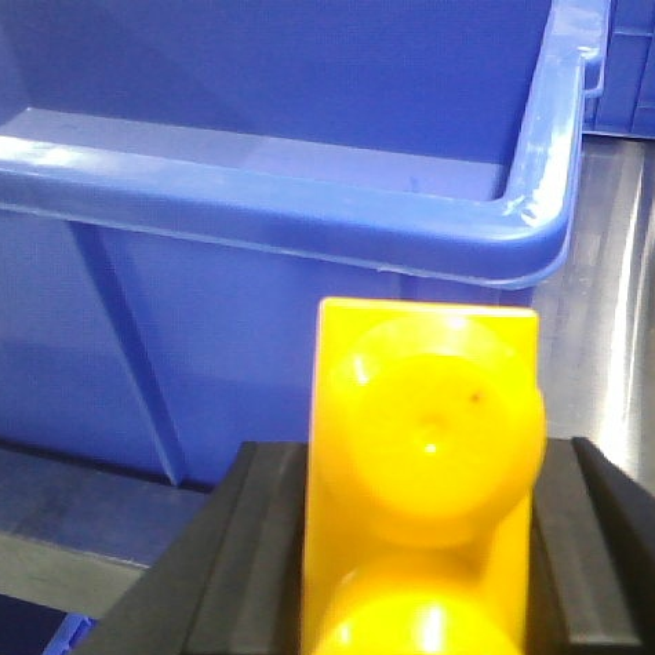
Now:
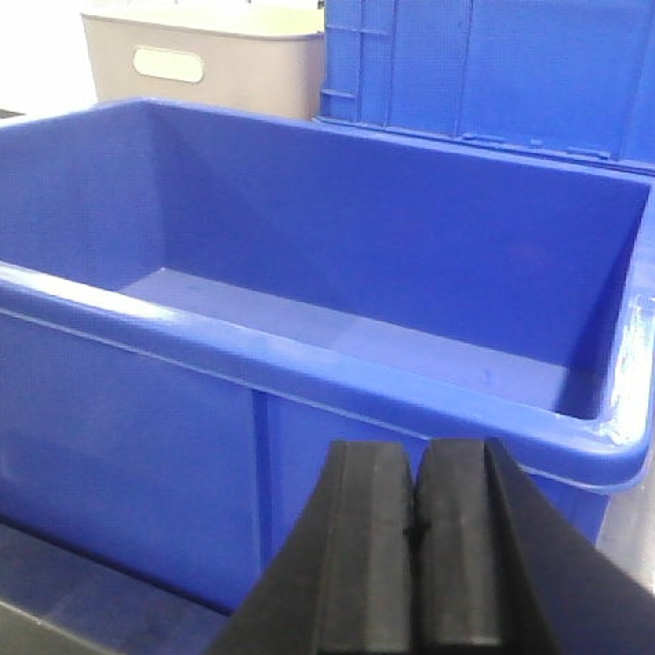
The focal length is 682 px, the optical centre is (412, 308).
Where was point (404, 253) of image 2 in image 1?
[301, 51]
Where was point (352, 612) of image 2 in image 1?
on the gripper
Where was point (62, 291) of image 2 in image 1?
out of view
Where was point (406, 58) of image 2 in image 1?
out of view
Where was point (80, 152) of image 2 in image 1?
out of view
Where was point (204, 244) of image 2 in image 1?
[68, 72]
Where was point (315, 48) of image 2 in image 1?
out of view
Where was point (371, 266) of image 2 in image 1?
[266, 74]
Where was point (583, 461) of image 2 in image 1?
[488, 252]
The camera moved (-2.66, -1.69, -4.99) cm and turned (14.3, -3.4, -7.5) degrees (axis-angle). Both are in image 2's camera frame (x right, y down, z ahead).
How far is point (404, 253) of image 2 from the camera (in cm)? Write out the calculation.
Match in image 1: (301, 51)
Lens distortion: small
Without the rotation = (301, 51) rotated by (-14.3, 3.4, 7.5) degrees = (369, 224)
Parallax in x = 369 - 404 = -35 px
Pixels from centre = 369 - 412 = -43 px
Depth = (focal length · move right - pixels from centre · move ahead) / parallax = (682 · (-2.66) - (-43) · (-4.99)) / (-35) = (-1814.12 - 214.57) / (-35) = -2028.69 / (-35) = 58.0 cm
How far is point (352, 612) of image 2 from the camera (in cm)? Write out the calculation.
Match in image 1: it moves with the camera, so can't triangulate
Estimated depth ≈ 7.3 cm
